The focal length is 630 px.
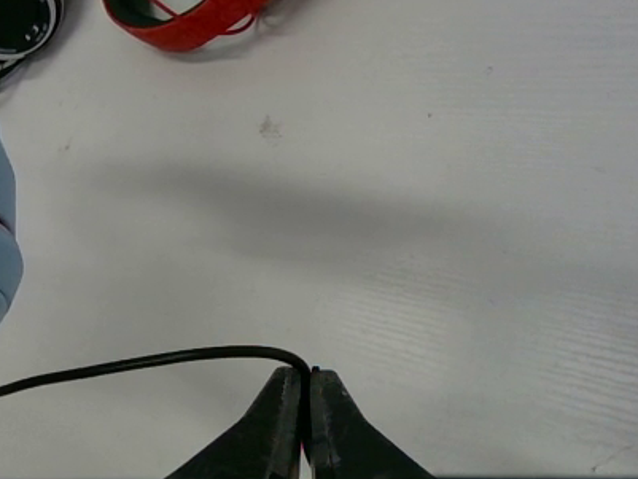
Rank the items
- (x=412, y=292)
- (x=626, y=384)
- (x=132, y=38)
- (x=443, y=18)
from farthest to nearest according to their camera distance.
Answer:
(x=132, y=38) → (x=443, y=18) → (x=412, y=292) → (x=626, y=384)

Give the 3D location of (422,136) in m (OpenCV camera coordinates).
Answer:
(0.058, -0.058, 0.360)

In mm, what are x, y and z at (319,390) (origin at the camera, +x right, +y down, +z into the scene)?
(0, 30, 121)

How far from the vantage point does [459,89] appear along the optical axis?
358 mm

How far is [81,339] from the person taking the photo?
1.442 feet

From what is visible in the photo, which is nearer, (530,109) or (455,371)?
(455,371)

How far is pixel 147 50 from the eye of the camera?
492 millimetres

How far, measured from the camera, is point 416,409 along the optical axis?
31.6 centimetres

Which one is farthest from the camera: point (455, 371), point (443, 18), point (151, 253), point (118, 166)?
point (118, 166)

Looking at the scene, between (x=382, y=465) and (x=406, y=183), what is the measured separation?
28.2cm

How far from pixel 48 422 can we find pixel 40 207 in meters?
0.173

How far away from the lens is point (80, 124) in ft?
1.657

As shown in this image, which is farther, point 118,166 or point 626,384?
point 118,166

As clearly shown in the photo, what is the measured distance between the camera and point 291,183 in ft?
1.287

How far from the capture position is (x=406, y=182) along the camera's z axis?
1.171 feet

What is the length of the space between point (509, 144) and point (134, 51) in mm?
309

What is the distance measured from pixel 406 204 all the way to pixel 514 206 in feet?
0.193

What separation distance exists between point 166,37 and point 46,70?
17.2 centimetres

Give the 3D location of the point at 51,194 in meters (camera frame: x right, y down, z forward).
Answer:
(-0.213, -0.035, 0.498)

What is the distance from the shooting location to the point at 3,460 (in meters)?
0.442

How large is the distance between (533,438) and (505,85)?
18.5cm

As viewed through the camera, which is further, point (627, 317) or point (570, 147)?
point (570, 147)

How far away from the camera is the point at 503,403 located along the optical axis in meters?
0.298
